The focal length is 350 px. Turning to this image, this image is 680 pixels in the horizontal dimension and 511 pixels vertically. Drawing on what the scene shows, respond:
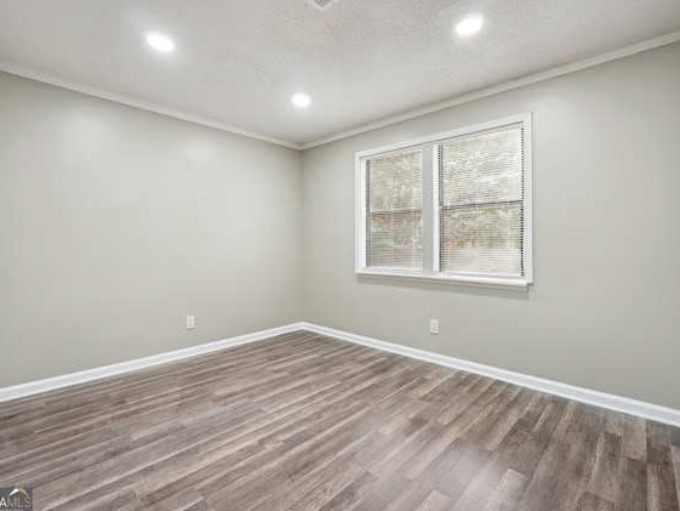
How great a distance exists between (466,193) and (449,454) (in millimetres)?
2304

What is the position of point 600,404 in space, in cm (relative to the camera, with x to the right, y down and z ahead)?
(196, 112, 260)

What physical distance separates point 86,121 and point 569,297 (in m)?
4.36

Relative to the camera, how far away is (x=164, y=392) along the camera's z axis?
290 centimetres

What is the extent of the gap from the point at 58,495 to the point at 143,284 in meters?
2.07

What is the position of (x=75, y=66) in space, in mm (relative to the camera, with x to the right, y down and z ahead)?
(-2073, -1486, 2753)

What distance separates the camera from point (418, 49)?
8.30 feet

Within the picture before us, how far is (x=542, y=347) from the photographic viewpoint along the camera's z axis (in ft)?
9.49

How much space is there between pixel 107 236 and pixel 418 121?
3.27 meters

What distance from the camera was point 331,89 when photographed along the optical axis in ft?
10.4

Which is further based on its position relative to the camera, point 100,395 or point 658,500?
point 100,395

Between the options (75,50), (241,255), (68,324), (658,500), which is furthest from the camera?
(241,255)

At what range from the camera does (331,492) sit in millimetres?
1727

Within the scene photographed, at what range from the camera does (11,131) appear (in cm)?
277

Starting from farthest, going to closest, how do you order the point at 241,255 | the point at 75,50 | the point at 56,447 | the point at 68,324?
the point at 241,255, the point at 68,324, the point at 75,50, the point at 56,447

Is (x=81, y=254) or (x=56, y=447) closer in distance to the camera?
(x=56, y=447)

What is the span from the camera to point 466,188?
339cm

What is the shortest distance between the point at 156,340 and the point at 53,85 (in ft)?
7.98

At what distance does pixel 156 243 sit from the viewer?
11.7ft

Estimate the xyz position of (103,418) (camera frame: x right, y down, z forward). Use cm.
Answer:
(-166, 114, 247)

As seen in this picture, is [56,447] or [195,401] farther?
[195,401]

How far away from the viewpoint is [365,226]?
4320 millimetres

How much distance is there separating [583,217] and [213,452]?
121 inches
